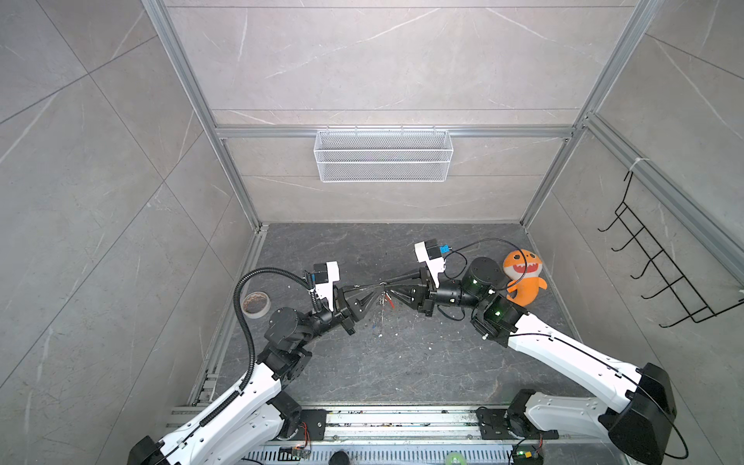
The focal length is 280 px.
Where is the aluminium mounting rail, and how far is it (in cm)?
(366, 435), 74.3 cm
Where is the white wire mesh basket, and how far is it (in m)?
(357, 162), 0.946 m
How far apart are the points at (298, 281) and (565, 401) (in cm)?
58.2
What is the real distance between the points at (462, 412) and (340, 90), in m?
0.99
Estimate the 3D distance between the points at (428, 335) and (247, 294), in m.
0.64
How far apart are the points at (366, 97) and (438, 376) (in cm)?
86.5
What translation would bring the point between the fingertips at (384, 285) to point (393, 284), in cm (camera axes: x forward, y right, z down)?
-1.8, 1.8, -0.4
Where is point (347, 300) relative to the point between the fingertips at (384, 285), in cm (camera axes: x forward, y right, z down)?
-4.5, -7.5, 2.3
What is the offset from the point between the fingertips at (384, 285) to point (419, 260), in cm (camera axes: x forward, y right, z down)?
-4.8, 6.6, -5.5
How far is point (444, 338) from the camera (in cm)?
90.7
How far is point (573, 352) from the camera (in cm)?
46.6
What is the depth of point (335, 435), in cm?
74.0
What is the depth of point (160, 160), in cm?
72.3
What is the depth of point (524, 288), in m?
0.96
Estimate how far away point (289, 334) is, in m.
0.49
